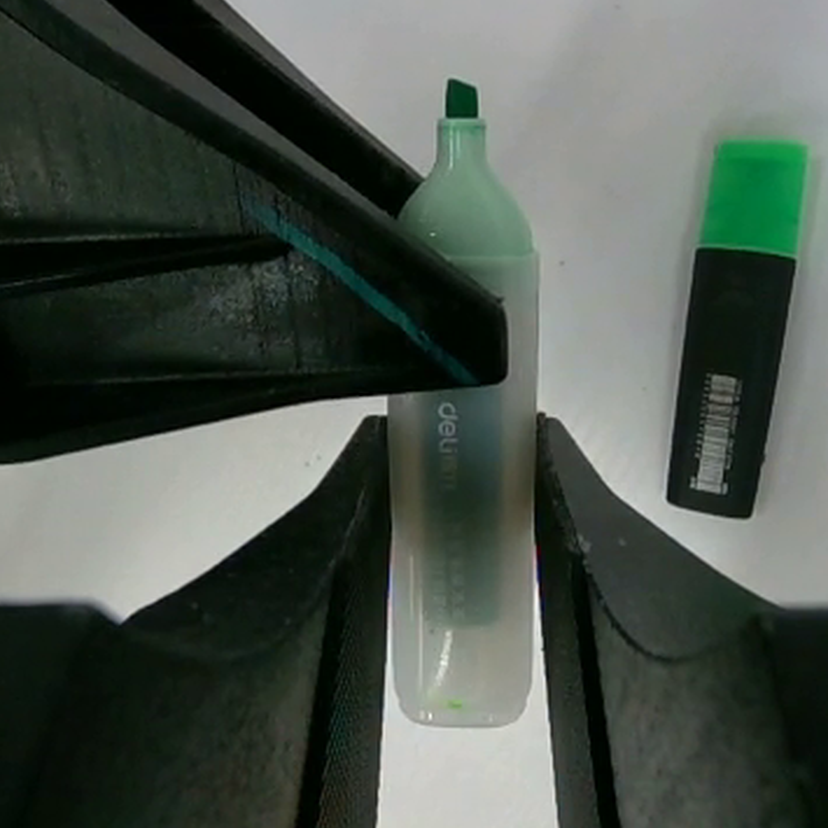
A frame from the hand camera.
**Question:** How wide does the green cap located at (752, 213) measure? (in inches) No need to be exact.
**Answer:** 1

